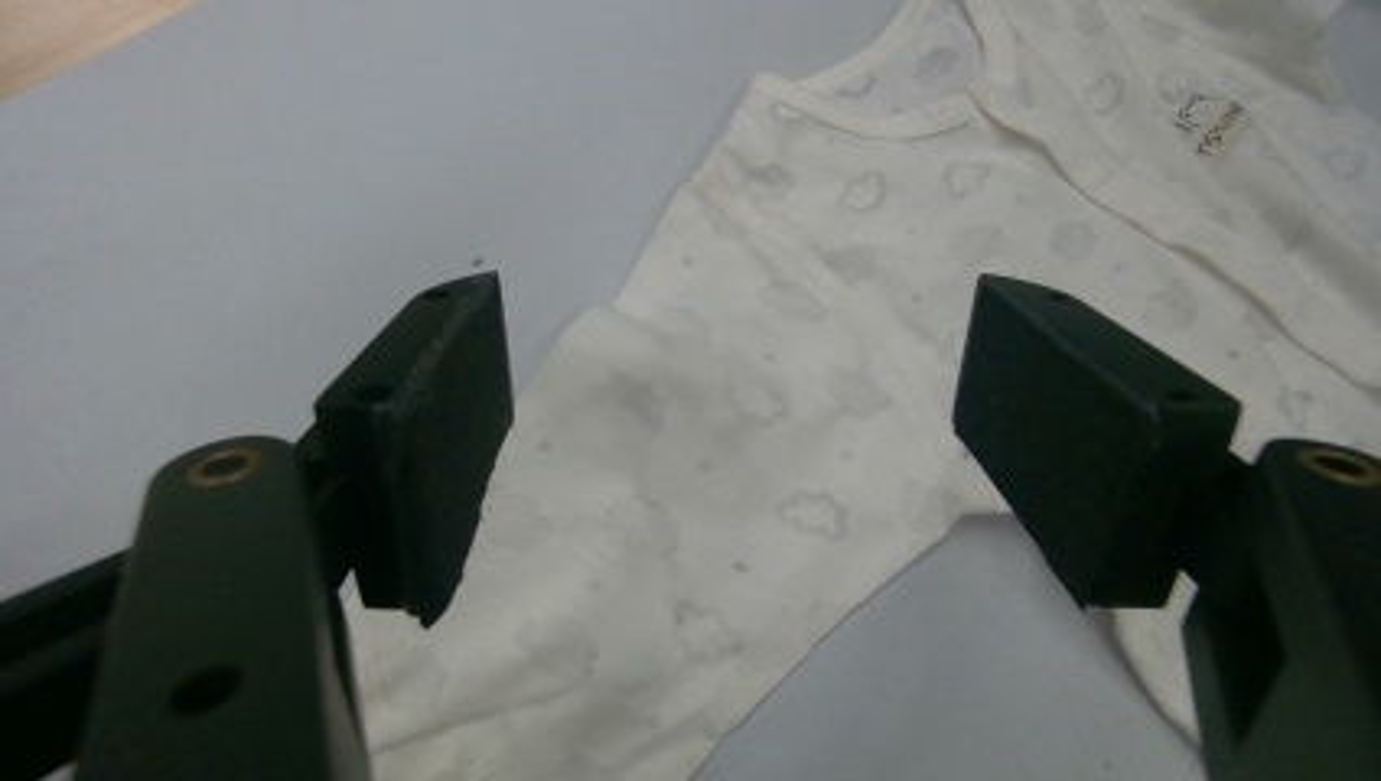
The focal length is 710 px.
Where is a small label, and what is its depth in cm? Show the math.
Pixel: (1210, 122)
Endpoints: (1188, 100), (1230, 142)
Span in the image = sqrt((1230 - 1188)**2 + (142 - 100)**2) = 59 px
Physical span ~ 2.2 cm
Depth = focal length * physical span / span in the image = 710 * 2.2 / 59 = 26.5 cm
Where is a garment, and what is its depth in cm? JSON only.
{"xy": [734, 473], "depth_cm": 19.5}
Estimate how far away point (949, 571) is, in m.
0.189
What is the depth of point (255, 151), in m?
0.232
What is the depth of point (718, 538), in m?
0.187
